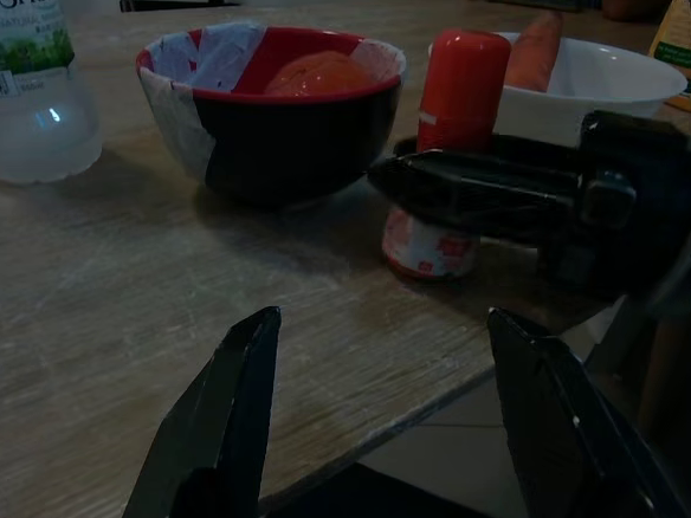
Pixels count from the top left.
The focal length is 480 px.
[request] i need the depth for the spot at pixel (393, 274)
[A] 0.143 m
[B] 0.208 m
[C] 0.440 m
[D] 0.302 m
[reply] B
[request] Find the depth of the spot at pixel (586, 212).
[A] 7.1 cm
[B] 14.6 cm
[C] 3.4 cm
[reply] B
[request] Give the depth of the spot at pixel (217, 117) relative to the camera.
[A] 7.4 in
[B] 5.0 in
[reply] A
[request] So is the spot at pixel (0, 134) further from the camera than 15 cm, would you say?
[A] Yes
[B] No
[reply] A
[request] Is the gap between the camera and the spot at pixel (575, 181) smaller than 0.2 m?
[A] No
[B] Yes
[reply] B
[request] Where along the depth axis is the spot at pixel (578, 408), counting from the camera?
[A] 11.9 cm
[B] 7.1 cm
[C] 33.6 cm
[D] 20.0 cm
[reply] B
